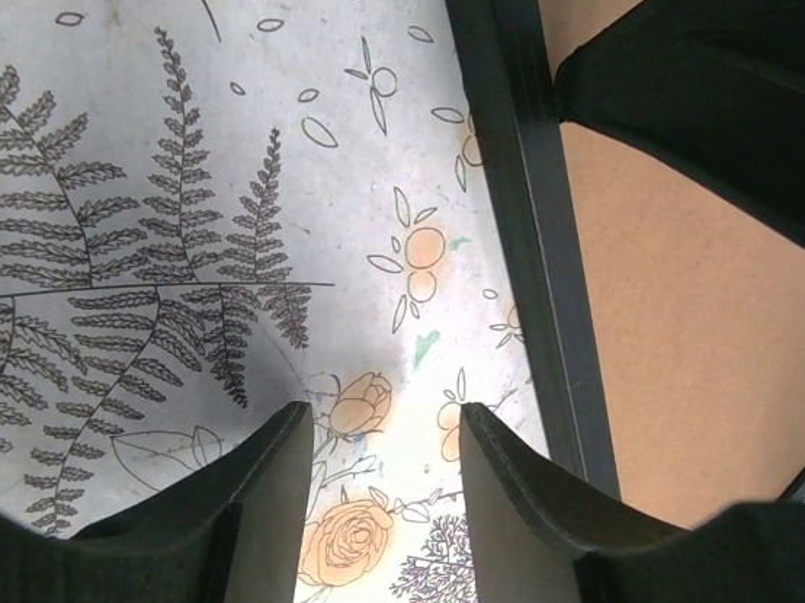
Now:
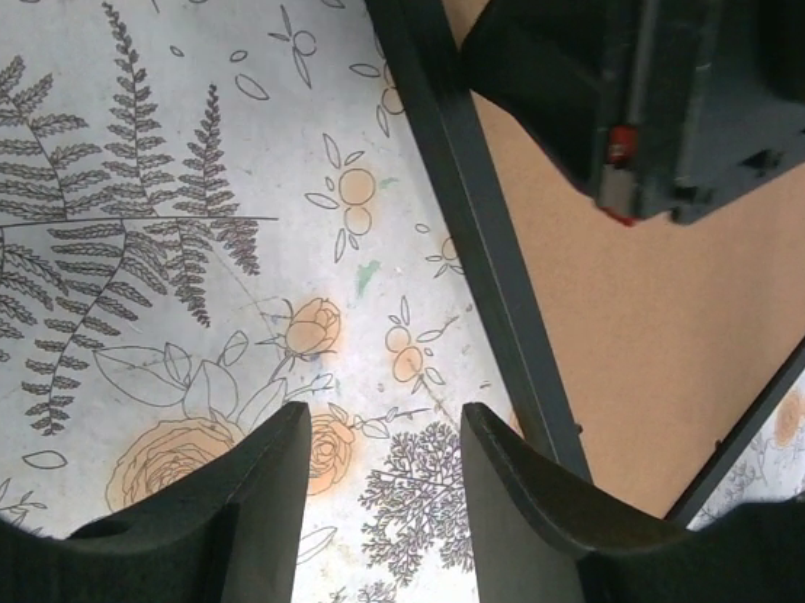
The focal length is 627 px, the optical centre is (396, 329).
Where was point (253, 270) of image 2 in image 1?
[301, 343]
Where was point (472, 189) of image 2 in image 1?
[553, 257]
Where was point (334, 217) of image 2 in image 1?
[397, 282]
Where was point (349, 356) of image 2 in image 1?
[396, 435]
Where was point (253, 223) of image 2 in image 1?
[306, 289]
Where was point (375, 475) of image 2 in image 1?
[410, 562]
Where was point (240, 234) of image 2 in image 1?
[290, 302]
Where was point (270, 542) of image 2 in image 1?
on the gripper
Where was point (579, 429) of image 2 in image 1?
hidden
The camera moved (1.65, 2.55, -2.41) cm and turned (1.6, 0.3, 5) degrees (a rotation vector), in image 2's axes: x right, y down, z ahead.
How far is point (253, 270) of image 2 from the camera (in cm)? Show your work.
In image 1: (301, 343)
Lens distortion: small
Corrected for the turn = (301, 343) rotated by (-1.6, -0.3, -5) degrees = (300, 369)
Parallax in y = 369 - 270 = 99 px
Pixels from centre = 369 - 329 = 40 px
Depth = (focal length × move down - pixels from centre × move ahead) / parallax = (627 × 2.55 - 40 × (-2.41)) / 99 = (1598.85 - (-96.4)) / 99 = 1695.25 / 99 = 17.1 cm
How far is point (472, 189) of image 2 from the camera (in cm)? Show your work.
In image 1: (553, 257)
Lens distortion: small
Corrected for the turn = (553, 257) rotated by (-1.6, -0.3, -5) degrees = (543, 262)
Parallax in y = 262 - 189 = 73 px
Pixels from centre = 262 - 329 = -67 px
Depth = (focal length × move down - pixels from centre × move ahead) / parallax = (627 × 2.55 - (-67) × (-2.41)) / 73 = (1598.85 - 161.47) / 73 = 1437.38 / 73 = 19.7 cm
